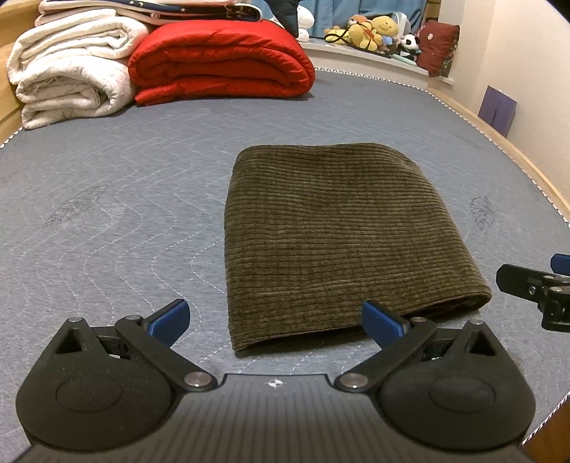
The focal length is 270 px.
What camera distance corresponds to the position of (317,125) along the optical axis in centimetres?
63.3

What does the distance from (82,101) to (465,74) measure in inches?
75.63

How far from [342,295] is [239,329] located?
10.2 cm

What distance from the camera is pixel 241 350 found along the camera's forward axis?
248 millimetres

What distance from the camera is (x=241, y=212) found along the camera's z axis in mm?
287

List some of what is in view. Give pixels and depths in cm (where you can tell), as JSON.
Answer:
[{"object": "grey quilted mattress", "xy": [106, 213], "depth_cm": 36.8}, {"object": "pants", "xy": [341, 234], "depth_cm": 28.5}, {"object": "folded red duvet", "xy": [221, 64], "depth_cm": 65.4}, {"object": "rolled white blanket", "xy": [71, 67]}]

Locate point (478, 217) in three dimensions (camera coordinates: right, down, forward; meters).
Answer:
(0.419, -0.044, 0.433)

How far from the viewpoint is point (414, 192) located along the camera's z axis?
1.099 feet

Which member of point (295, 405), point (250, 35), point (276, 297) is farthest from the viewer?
point (250, 35)

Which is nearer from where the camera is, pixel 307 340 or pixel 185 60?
pixel 307 340

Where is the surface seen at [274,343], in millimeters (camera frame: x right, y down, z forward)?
(-3, 107, 254)

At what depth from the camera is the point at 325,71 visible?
114.0 centimetres

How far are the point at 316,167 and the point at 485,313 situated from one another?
0.33m

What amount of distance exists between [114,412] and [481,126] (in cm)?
141.7

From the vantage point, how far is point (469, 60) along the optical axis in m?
0.98

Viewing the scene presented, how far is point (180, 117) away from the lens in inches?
24.91

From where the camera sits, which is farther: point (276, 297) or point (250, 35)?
point (250, 35)

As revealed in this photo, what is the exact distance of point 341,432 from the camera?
0.04m
